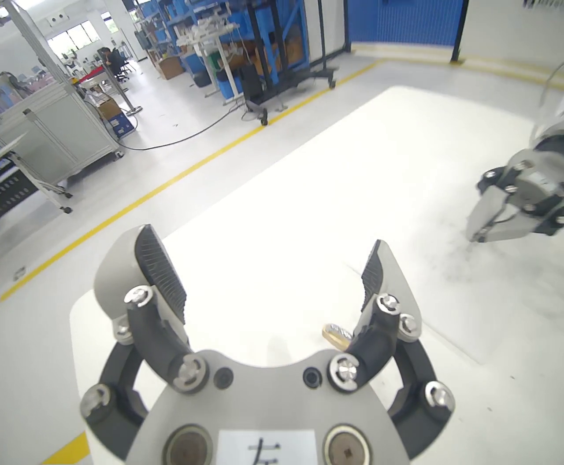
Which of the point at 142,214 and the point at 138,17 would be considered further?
the point at 138,17

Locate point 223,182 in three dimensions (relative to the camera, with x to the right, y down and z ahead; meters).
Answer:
(-0.442, -0.441, 1.821)

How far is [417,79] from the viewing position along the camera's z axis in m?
2.119

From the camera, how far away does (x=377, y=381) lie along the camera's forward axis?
226 mm

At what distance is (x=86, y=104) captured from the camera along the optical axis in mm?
2243

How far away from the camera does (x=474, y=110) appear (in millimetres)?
476

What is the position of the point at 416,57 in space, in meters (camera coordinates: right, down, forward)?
(1.821, -2.272, 2.515)

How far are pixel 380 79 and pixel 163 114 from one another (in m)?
3.137

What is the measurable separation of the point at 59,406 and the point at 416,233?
71.28 inches

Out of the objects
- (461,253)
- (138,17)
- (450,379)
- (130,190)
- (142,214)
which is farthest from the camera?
(138,17)

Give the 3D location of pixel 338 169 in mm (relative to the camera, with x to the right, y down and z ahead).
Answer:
(134, -136, 442)

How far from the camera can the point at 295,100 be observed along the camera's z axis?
241.1 centimetres

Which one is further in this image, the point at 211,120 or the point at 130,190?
the point at 211,120

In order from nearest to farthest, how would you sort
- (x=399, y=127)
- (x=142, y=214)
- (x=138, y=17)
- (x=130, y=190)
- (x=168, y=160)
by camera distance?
(x=399, y=127) → (x=142, y=214) → (x=130, y=190) → (x=168, y=160) → (x=138, y=17)

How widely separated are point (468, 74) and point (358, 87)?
1.162 meters

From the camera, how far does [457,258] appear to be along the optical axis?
11.15 inches

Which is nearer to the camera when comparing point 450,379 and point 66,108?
point 450,379

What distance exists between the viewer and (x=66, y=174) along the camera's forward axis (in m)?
2.410

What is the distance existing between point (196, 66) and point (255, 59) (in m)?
2.102

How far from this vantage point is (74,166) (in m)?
2.424

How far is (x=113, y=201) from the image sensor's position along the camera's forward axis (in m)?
2.036

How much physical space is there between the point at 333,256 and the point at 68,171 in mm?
3417

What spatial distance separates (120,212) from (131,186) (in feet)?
1.271
